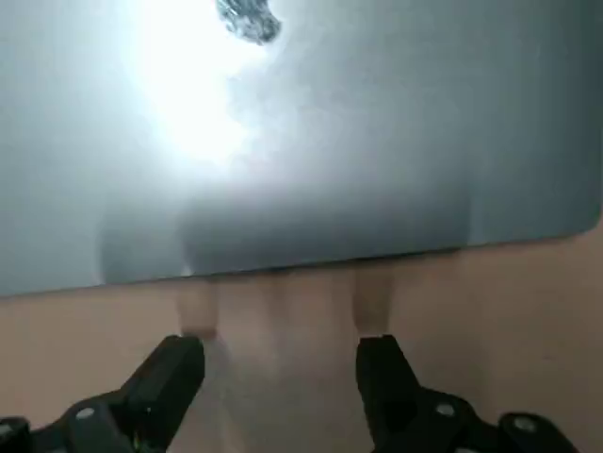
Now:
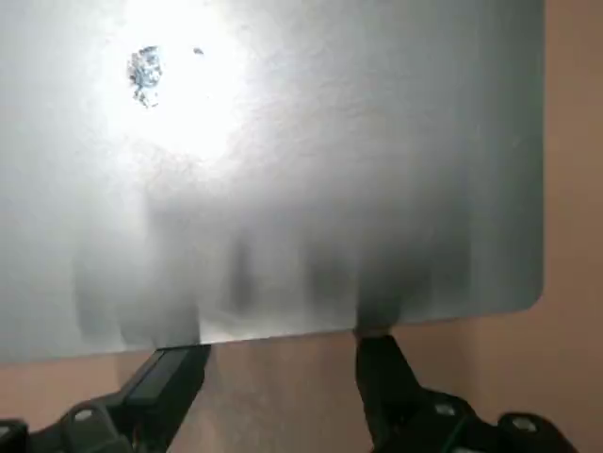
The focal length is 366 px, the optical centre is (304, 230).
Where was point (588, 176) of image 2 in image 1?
out of view
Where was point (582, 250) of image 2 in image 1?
out of view
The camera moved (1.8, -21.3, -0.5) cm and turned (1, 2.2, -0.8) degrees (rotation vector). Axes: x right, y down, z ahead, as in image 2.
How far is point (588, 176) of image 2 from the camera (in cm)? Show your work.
Match in image 1: out of view, so can't triangulate
Depth ≈ 16.2 cm
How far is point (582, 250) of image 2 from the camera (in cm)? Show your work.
Match in image 1: out of view, so can't triangulate
Depth ≈ 16.5 cm
